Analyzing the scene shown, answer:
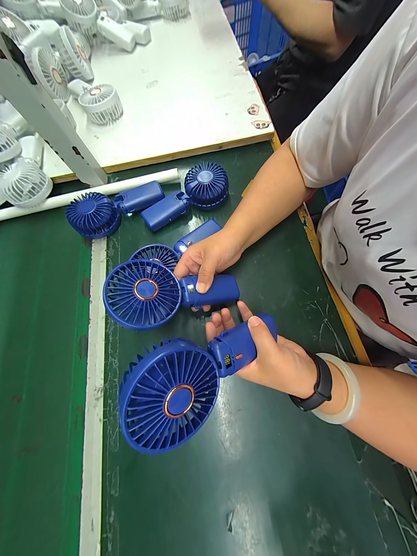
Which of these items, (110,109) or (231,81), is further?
(231,81)

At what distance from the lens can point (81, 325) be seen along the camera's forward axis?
12.84 inches

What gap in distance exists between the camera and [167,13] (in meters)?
0.568

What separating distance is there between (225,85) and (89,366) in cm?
70.0

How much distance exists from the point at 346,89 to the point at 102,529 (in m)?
0.610

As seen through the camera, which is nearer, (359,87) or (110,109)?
(359,87)

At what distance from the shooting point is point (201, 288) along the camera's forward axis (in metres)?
0.248

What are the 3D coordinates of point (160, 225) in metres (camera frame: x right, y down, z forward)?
(-0.093, -0.102, 0.353)

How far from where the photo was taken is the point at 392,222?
0.181m

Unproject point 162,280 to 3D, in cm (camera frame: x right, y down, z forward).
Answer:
(-5.9, 0.4, 23.2)

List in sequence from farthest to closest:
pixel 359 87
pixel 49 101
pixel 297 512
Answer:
pixel 49 101, pixel 297 512, pixel 359 87

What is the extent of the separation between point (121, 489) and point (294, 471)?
23.0 centimetres

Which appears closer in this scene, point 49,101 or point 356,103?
point 356,103

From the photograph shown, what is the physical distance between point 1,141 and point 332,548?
0.810 meters

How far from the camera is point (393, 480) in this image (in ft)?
0.758

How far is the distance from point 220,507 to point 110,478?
0.492 ft

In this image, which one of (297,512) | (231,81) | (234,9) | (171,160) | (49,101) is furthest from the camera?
(234,9)

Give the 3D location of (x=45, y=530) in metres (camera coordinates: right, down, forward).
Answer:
(-0.219, 0.340, 0.244)

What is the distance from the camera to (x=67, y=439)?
0.893ft

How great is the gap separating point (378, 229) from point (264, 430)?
29.2 centimetres

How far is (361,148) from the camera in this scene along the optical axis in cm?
21.8

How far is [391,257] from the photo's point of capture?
185mm

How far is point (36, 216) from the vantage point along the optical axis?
391 millimetres
